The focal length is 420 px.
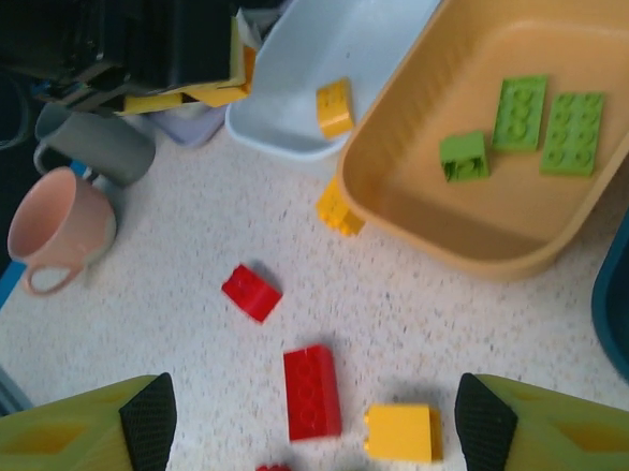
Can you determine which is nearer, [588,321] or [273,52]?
[588,321]

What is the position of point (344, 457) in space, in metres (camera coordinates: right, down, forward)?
(0.021, 0.155, 0.290)

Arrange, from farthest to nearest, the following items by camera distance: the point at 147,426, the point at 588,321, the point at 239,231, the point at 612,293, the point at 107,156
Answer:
the point at 107,156, the point at 239,231, the point at 588,321, the point at 612,293, the point at 147,426

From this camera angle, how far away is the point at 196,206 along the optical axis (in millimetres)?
471

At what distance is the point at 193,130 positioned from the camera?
52.3cm

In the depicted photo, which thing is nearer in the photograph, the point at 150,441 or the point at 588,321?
the point at 150,441

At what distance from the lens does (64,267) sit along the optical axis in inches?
19.04

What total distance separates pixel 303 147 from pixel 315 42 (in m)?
0.14

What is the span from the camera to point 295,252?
0.38 metres

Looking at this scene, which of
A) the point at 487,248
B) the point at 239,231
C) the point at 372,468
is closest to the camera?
the point at 372,468

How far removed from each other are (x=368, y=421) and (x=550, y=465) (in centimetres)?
22.1

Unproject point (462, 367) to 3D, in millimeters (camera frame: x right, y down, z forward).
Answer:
(98, 88, 280)

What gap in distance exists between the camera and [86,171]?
59.5 cm

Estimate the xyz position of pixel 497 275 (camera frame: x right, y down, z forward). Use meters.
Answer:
(0.103, 0.022, 0.236)

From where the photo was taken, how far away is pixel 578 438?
0.229 ft

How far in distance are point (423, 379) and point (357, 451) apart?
6.7 cm

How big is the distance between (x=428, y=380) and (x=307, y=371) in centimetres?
8.5

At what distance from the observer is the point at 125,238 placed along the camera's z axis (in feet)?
1.67

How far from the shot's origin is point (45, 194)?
0.50m

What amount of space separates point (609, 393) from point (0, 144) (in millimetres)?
752

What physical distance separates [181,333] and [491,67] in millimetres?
370

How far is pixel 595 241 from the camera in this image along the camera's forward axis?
0.899 ft

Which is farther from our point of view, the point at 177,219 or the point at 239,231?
the point at 177,219
